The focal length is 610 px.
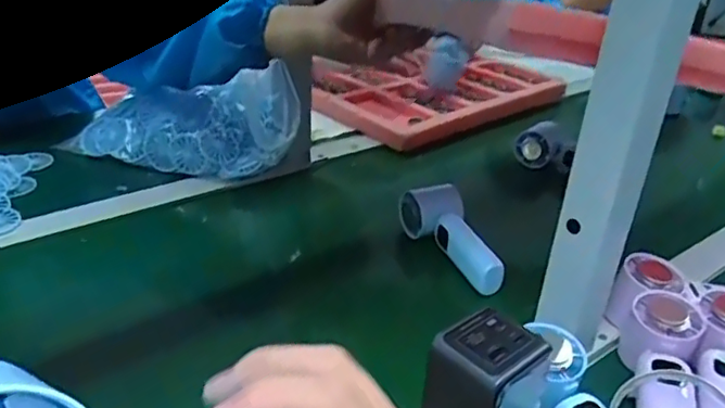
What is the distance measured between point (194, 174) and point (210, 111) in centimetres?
8.1

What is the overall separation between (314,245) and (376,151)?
0.169 m

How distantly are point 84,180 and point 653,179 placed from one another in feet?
3.428

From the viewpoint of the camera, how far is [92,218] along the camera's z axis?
27.56 inches

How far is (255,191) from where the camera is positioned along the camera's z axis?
84.5 centimetres

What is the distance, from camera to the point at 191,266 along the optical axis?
2.666ft

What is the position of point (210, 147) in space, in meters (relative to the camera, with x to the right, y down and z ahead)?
(-0.185, -0.069, 0.745)

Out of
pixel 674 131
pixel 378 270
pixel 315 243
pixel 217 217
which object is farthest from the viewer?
pixel 674 131

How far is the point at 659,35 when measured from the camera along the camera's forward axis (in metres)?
0.359

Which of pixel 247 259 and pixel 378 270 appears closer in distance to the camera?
pixel 378 270

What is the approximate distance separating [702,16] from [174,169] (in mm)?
1317

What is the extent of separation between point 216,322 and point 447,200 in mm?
360

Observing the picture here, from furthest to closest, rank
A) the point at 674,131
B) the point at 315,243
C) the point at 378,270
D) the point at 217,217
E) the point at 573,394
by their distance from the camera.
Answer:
the point at 674,131 → the point at 315,243 → the point at 217,217 → the point at 378,270 → the point at 573,394

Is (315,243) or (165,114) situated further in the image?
(315,243)

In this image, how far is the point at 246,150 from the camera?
30.17 inches

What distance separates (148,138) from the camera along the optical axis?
78.0 centimetres

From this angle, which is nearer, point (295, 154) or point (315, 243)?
point (295, 154)

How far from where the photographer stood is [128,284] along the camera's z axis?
2.813ft

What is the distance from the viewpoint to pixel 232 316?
0.811 meters

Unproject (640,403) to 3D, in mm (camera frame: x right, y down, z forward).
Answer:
(203, 145, 449)

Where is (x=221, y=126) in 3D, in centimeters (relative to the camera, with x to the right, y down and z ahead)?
(-17.5, -9.7, 76.7)

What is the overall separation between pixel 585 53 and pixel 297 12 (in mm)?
342

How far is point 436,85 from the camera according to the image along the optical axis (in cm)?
98.3
